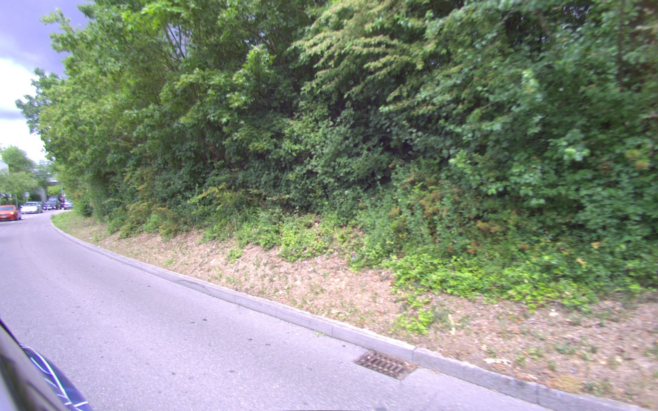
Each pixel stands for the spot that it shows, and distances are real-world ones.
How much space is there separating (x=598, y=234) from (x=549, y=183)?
63cm

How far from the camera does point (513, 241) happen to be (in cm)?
385

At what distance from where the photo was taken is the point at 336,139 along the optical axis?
232 inches

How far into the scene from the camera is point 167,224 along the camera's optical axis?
953 cm

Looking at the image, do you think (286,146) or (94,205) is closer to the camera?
(286,146)

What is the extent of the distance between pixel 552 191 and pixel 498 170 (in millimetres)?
620

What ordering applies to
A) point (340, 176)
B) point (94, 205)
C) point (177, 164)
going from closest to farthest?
point (340, 176) → point (177, 164) → point (94, 205)

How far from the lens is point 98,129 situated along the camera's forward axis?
1055cm

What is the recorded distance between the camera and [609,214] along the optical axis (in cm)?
307

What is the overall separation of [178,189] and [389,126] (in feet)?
20.8

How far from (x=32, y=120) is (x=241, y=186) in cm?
1380

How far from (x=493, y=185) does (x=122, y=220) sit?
45.0 feet

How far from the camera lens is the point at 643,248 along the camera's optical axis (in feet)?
9.76

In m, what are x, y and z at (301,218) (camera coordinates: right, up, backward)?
(-0.43, -0.27, -6.57)

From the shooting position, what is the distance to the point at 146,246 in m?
9.45

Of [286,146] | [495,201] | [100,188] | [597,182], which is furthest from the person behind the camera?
[100,188]

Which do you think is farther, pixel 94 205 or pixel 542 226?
pixel 94 205

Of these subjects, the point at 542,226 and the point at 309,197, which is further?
the point at 309,197

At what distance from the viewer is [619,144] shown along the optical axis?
127 inches

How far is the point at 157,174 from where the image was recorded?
10.8 m

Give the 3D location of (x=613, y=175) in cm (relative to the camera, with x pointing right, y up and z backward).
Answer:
(273, 27, -322)

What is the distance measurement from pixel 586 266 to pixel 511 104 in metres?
1.95

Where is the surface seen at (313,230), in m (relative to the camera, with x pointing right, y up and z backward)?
(-0.18, -0.45, -6.06)
